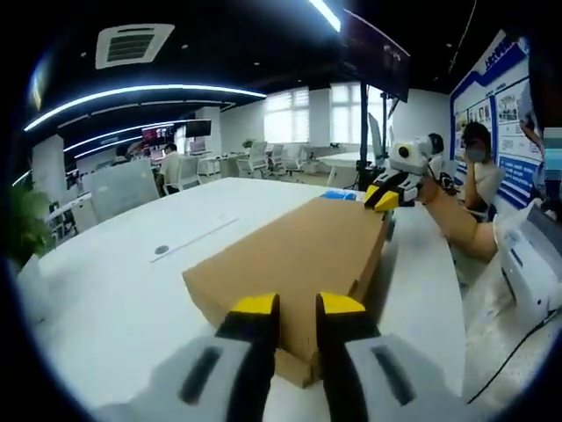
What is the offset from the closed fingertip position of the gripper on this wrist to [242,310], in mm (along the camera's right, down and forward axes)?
(-26, 3, -34)

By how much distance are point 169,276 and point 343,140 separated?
4.586 metres

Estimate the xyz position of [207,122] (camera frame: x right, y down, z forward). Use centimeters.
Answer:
(-173.9, -183.5, 307.6)

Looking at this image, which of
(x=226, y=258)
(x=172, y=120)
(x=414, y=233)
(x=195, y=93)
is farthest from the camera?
(x=172, y=120)

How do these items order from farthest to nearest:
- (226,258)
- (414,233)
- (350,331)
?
(414,233) > (226,258) > (350,331)

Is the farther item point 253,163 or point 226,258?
point 253,163

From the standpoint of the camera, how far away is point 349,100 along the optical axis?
3766 millimetres

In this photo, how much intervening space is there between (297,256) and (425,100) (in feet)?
15.562

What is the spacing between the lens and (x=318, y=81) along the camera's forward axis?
3814mm

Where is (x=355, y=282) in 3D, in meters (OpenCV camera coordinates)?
(0.051, 0.057, 0.141)

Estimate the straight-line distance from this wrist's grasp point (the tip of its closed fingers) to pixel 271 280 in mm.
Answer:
28

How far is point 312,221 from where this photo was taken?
252mm

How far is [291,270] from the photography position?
0.158m

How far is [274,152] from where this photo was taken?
423.2 centimetres

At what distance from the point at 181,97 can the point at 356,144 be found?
15.671 feet

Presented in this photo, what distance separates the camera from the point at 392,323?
0.186 m

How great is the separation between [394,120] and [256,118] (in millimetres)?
3931

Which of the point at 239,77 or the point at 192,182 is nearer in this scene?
the point at 192,182

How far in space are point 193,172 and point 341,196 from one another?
2602 millimetres

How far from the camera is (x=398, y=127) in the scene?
3356 mm

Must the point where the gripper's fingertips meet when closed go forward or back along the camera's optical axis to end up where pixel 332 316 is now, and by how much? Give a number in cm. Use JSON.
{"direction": "back", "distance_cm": 4.0}

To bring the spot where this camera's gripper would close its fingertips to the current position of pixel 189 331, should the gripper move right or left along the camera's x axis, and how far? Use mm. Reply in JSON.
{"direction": "left", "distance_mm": 135}

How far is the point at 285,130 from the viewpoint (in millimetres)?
4791

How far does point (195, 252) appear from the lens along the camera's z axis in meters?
0.351

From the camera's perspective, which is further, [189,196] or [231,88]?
[231,88]

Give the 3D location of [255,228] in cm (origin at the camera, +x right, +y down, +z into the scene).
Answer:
(-10.0, 3.5, 46.2)

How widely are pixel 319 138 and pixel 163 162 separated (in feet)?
11.886
